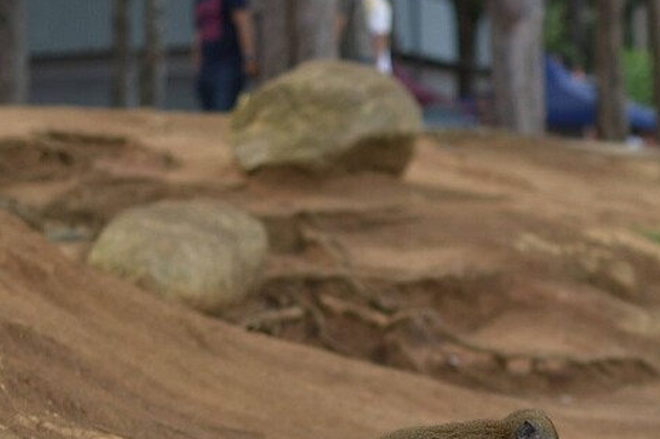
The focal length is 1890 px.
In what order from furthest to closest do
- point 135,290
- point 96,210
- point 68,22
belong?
point 68,22, point 96,210, point 135,290

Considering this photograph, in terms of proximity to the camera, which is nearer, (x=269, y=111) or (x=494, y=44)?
(x=269, y=111)

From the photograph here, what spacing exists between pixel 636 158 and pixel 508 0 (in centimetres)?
357

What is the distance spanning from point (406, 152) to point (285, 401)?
263 inches

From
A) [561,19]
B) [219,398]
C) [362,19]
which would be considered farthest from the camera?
[561,19]

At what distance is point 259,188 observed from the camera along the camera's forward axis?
1583cm

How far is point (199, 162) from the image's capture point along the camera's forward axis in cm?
1658

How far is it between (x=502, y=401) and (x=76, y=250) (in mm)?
3170

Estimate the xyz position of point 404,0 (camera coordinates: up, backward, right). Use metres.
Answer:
(4.36, -37.88, 1.49)

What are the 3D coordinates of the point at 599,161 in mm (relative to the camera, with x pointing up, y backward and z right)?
(639, -20473, 2929)

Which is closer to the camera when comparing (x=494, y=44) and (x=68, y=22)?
(x=494, y=44)

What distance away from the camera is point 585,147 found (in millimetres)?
21192

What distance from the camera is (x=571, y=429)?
10.8 m

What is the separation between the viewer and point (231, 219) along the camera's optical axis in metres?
13.4

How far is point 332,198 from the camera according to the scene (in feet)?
51.7

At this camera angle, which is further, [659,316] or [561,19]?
[561,19]

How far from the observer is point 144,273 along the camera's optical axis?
41.0 feet

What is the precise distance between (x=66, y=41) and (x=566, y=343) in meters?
23.0

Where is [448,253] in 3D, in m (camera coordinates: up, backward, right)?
(-0.27, -15.05, 0.94)

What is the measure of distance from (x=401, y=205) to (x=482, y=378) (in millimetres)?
2905

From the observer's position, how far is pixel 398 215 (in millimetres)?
15621

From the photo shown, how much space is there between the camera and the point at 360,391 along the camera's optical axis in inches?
426

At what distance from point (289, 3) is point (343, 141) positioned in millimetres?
3733
